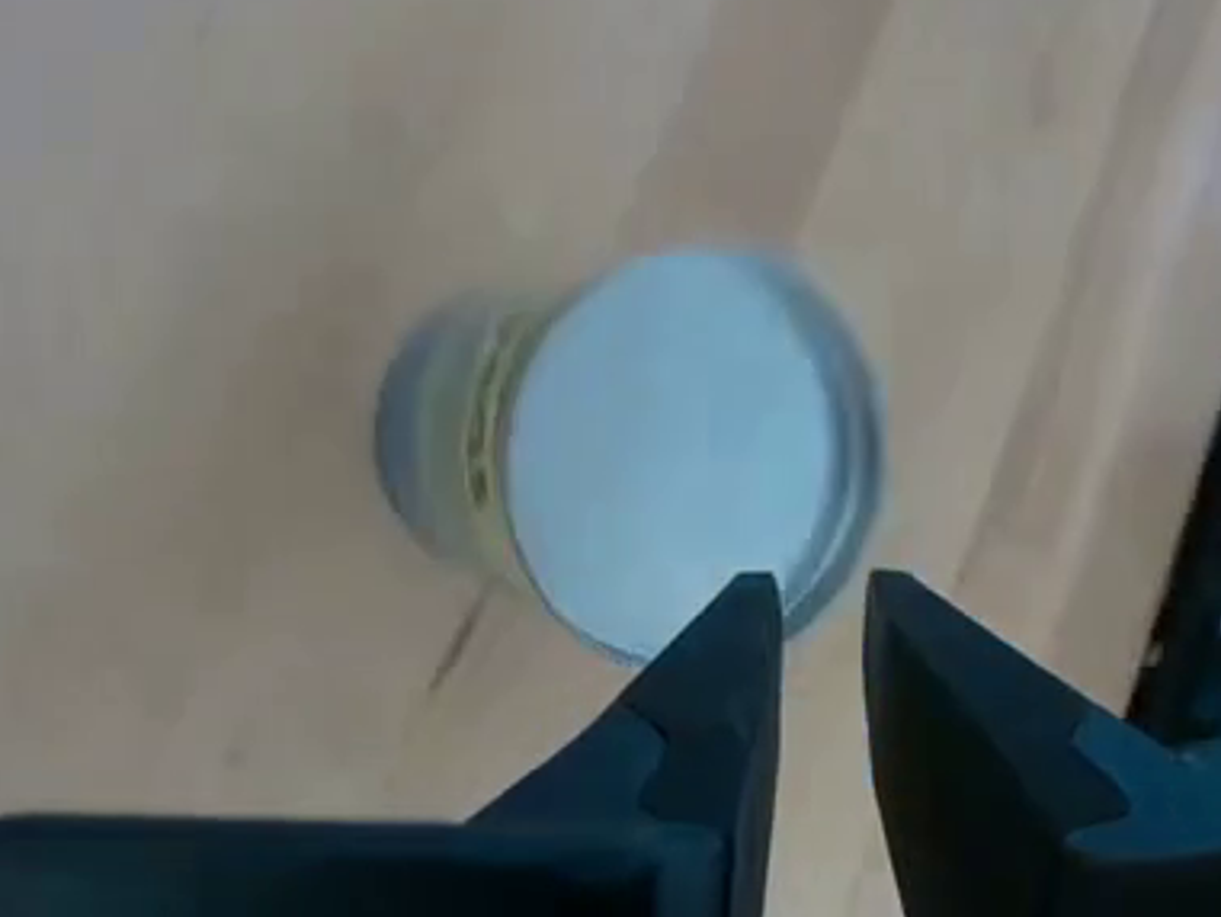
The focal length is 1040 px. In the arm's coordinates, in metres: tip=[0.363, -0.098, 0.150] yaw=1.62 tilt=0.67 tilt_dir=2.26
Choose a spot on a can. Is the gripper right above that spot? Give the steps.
Can: at (626, 424)
Where the gripper would land: (585, 569)
Offset right in the image ≈ 0.005 m
Offset up in the image ≈ 0.022 m
Image right, in the arm's axes = (cos(yaw), sin(yaw)) = (cos(1.62), sin(1.62)) = (-0.049, 0.999)
Image up, in the arm's axes = (-sin(yaw), cos(yaw)) = (-0.999, -0.049)
Move = offset right × image right + offset up × image up = 0.005 × (-0.049, 0.999) + 0.022 × (-0.999, -0.049) = (-0.022, 0.004) m
New position = tip + move = (0.363, -0.098) + (-0.022, 0.004) = (0.341, -0.094) m
Length of the move = √((-0.022)² + 0.004²) = 0.022 m
Lined up (within 0.02 m)? 0.022 ≥ 0.02, so no
